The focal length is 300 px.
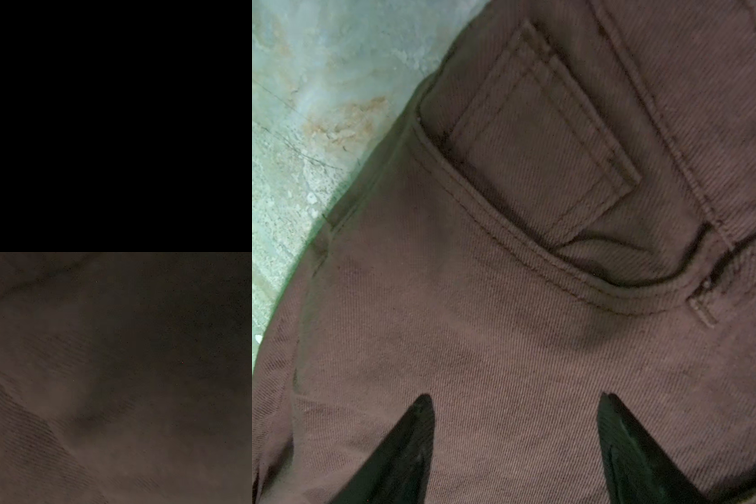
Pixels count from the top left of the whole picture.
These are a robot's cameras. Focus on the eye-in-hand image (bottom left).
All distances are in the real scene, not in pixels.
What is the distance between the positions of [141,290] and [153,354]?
23 mm

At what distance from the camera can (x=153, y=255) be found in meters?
0.106

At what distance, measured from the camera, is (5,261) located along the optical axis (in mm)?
83

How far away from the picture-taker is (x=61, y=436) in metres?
0.121

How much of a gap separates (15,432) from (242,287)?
94mm

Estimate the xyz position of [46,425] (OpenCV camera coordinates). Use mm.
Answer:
(-30, 18, 119)

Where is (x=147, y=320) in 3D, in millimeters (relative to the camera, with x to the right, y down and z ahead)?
(6, -18, 115)

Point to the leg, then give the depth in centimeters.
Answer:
(158,323), 11.8 centimeters

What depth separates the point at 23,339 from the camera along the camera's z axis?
3.71 inches

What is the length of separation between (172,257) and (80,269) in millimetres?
30

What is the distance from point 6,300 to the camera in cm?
8.7

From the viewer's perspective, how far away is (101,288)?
0.101 m

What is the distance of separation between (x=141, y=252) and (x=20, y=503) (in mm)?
105

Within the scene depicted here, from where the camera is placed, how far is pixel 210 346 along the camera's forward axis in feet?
0.436

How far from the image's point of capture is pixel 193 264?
11.5 centimetres
